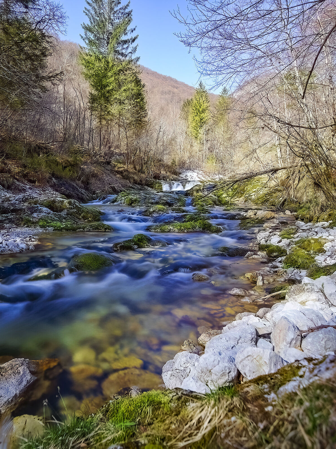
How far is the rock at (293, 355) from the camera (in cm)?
190.2
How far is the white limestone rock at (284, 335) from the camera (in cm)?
205.0
